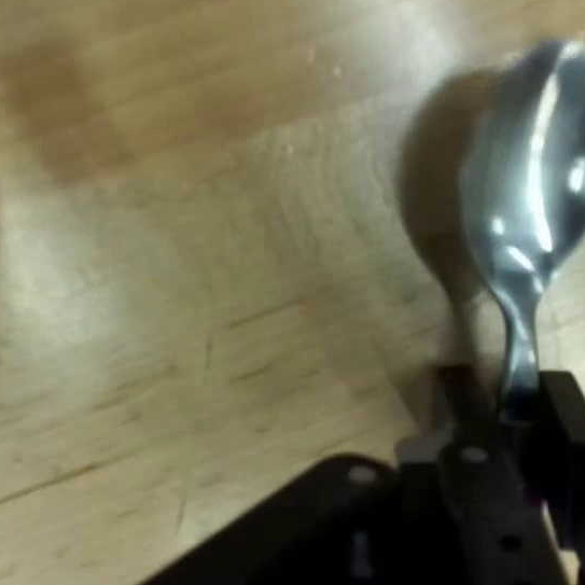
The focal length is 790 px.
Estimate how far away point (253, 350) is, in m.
0.16
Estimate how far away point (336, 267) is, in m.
0.16
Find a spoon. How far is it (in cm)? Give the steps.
Pixel: (532, 177)
Endpoints: (461, 203), (577, 243)
Size in the image = √((577 - 461)² + (243 - 203)²) = 123 px
True size ≈ 2.5 cm
Distance from the camera = focal length × true size / size in the image = 790 × 2.5 / 123 = 16.1 cm
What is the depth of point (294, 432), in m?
0.16
